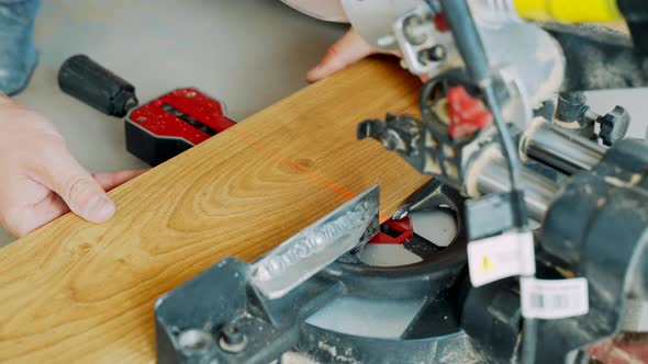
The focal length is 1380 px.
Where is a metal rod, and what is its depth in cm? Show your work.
Position in the image: (529, 180)
Edge pixels: (480, 163), (551, 201)
Apparent span = sqrt((551 - 480)^2 + (201 - 163)^2) = 81 px
Physical span ≈ 7.1 cm
Depth = focal length * physical span / apparent span = 1380 * 7.1 / 81 = 121.0 cm
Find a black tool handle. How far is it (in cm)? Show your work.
Position in the image: (97, 86)
Edge pixels: (60, 66), (135, 105)
Apparent span = sqrt((135 - 60)^2 + (105 - 66)^2) = 85 px
Physical span ≈ 10.7 cm
Depth = focal length * physical span / apparent span = 1380 * 10.7 / 85 = 173.7 cm
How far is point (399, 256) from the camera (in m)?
1.42
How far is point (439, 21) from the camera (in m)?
1.16
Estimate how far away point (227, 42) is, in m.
1.92
